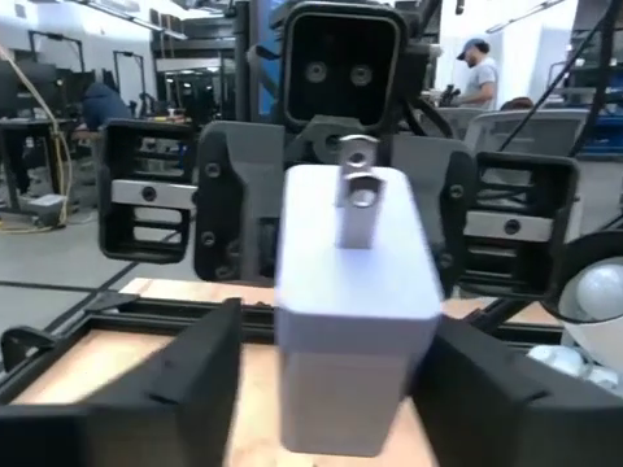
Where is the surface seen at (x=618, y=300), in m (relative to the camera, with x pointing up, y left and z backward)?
(-0.063, -0.286, -0.413)

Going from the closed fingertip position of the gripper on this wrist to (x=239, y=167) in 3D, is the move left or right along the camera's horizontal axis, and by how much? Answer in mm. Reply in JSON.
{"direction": "left", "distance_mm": 27}

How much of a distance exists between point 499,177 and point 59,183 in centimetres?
487.5

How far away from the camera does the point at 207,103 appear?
521.6cm

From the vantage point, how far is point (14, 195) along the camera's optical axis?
12.706 ft

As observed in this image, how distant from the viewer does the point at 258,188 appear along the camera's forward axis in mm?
147

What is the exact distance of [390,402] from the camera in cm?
8.6

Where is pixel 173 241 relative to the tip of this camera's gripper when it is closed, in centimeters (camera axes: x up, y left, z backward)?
(1.7, 6.0, -6.5)

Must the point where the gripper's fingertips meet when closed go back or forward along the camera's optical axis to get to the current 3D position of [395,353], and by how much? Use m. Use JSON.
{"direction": "back", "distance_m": 0.033}

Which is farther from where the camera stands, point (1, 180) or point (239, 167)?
point (1, 180)

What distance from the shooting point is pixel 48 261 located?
118.10 inches

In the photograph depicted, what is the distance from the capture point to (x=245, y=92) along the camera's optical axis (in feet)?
3.153

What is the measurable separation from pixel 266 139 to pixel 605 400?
12.1 centimetres

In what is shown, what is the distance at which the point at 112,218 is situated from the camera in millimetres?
166

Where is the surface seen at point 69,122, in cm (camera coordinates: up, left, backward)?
(108.8, 236.9, -393.1)

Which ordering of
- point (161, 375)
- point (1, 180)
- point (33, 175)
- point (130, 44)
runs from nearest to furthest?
point (161, 375)
point (1, 180)
point (33, 175)
point (130, 44)

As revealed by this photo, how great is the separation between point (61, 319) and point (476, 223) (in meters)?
2.576

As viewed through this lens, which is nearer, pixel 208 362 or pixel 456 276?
pixel 208 362

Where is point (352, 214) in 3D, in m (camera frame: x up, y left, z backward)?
(0.003, -0.007, -0.078)

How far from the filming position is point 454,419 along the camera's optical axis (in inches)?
3.05

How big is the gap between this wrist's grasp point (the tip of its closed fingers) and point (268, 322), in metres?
0.495

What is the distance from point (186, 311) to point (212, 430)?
56.6 cm

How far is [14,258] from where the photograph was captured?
3.030 metres

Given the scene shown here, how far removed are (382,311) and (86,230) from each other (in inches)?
167.27

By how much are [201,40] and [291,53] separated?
5.613 m

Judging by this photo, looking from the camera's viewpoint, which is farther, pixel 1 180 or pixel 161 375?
pixel 1 180

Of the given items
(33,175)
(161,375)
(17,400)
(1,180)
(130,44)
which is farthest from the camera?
(130,44)
